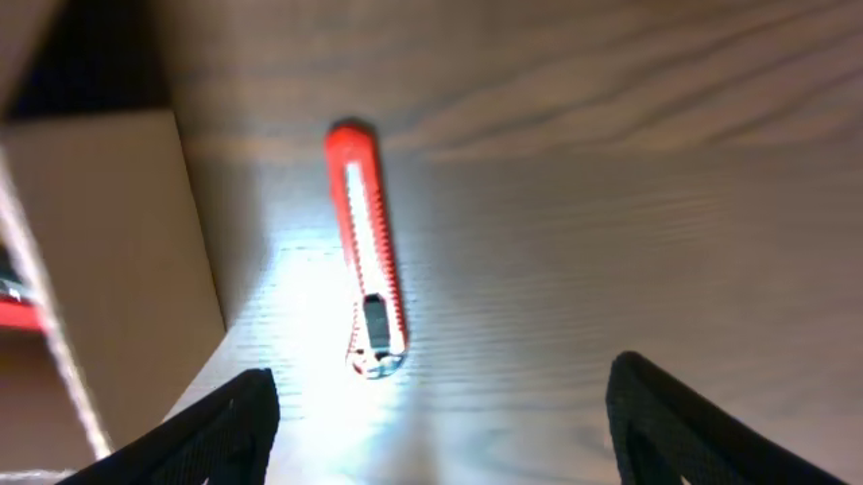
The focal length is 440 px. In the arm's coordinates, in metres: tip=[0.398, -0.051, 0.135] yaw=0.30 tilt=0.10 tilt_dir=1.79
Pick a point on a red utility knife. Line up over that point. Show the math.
Red utility knife: pixel (379, 334)
Where the gripper would land: (427, 214)
Error right in the image: about -0.028 m
Error up in the image: about -0.074 m
Image right, in the arm's axes = (cos(yaw), sin(yaw)) = (cos(0.30), sin(0.30)) = (0.955, 0.296)
Image up, in the arm's axes = (-sin(yaw), cos(yaw)) = (-0.296, 0.955)
Move = error right * image right + error up * image up = -0.028 * (0.955, 0.296) + (-0.074) * (-0.296, 0.955) = (-0.005, -0.079) m
New position = tip + move = (0.398, -0.051) + (-0.005, -0.079) = (0.393, -0.130) m
Distance to move = sqrt((-0.005)^2 + (-0.079)^2) = 0.079 m
Lined up to begin with (within 0.02 m)? 0.079 >= 0.02, so no
